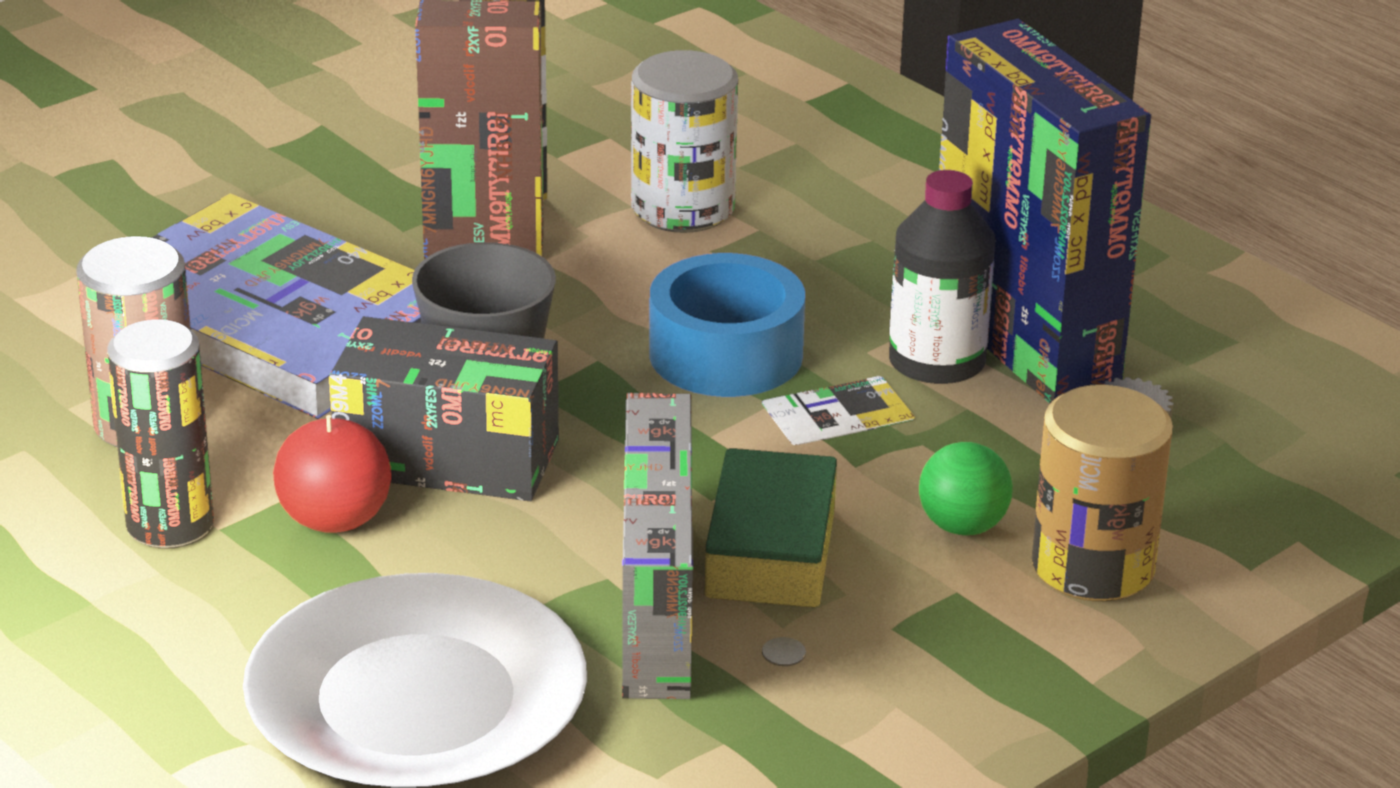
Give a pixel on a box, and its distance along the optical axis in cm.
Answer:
(480, 123), 209.0 cm

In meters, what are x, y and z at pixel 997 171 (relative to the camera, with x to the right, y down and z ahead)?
(0.191, -0.143, 1.997)

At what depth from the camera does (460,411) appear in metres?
1.887

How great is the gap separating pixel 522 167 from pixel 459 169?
0.043 metres

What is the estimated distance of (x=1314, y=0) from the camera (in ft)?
14.211

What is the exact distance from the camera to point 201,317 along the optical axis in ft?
6.675

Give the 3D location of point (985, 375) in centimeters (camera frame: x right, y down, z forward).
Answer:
(18.8, -1.2, 204.2)

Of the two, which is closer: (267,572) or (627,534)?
(627,534)

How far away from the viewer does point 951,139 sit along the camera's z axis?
2039mm

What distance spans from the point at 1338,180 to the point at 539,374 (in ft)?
7.267

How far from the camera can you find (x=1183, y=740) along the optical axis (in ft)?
9.771

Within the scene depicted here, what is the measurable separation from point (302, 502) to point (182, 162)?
0.496 m

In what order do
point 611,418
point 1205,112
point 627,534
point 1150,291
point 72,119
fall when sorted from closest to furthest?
point 627,534, point 611,418, point 1150,291, point 72,119, point 1205,112

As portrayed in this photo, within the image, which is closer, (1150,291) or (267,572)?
(267,572)

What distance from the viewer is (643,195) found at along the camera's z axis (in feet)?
7.166

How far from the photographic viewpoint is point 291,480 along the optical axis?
184.9 centimetres

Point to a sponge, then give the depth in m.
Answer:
(771,527), 1.829 m

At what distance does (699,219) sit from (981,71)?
28.1 cm

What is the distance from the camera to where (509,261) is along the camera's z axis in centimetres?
202.2
